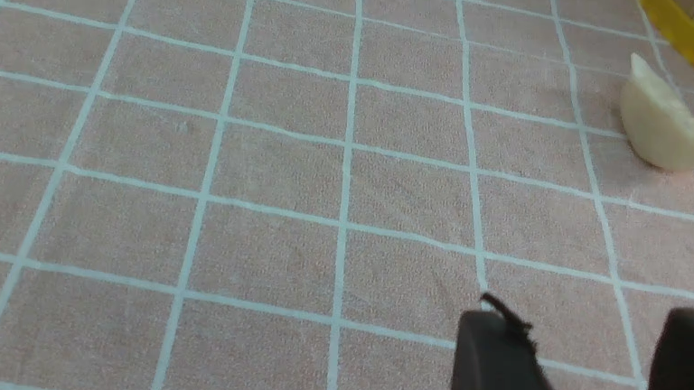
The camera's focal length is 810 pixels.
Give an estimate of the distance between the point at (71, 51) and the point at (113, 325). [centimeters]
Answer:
12.3 centimetres
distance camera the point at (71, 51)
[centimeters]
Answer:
30.4 centimetres
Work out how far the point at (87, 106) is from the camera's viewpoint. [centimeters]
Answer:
28.7 centimetres
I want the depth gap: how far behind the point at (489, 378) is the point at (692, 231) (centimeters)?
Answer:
23.0 centimetres
